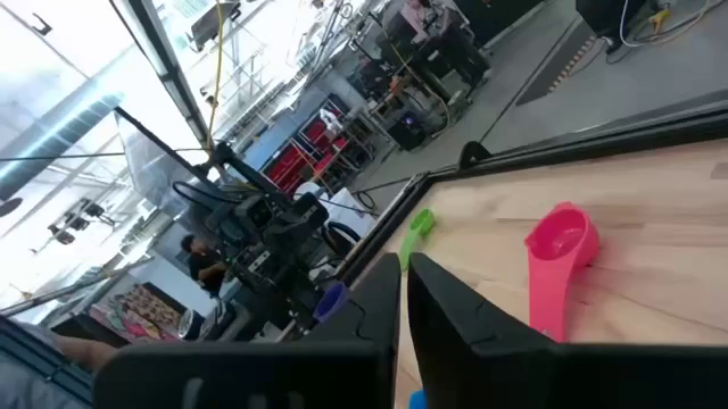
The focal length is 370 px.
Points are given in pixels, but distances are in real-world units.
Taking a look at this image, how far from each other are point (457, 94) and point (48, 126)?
4.150 metres

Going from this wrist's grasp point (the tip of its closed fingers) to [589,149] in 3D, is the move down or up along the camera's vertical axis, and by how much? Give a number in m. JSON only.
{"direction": "up", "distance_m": 0.089}

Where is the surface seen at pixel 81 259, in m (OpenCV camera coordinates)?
(-3.037, 0.530, 3.839)

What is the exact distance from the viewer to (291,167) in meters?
4.618

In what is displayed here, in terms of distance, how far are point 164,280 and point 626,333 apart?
4.956 metres

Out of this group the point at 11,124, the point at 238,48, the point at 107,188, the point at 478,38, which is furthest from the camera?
the point at 478,38

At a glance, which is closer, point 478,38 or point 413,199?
point 413,199

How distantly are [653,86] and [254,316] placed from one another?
2533 millimetres

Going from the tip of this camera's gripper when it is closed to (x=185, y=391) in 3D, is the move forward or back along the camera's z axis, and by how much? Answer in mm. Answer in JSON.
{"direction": "back", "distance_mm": 75}

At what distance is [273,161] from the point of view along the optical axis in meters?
4.541

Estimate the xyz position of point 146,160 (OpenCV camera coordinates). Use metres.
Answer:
(-0.688, -0.150, 1.127)

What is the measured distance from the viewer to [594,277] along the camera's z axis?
0.310m

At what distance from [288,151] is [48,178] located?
2.385 meters

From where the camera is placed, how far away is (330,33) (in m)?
4.391

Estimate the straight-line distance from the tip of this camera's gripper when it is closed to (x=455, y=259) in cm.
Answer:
42.2

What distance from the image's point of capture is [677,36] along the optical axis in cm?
236.7

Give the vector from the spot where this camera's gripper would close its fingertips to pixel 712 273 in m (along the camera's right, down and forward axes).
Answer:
(0.216, 0.024, 0.131)

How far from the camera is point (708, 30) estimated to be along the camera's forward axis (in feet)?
7.123

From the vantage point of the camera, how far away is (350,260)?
84.2 centimetres

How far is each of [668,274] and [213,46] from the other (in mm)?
4369

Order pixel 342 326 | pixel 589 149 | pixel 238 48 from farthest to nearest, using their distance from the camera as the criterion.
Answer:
pixel 238 48, pixel 589 149, pixel 342 326

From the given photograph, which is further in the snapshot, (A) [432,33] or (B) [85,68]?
(A) [432,33]

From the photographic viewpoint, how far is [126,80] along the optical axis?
332.7 cm

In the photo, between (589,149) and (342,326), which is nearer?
(342,326)

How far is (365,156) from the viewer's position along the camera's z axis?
15.948 ft

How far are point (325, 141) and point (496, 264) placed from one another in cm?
443.0

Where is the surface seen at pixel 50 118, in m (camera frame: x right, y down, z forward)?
(-2.640, -0.752, 3.015)
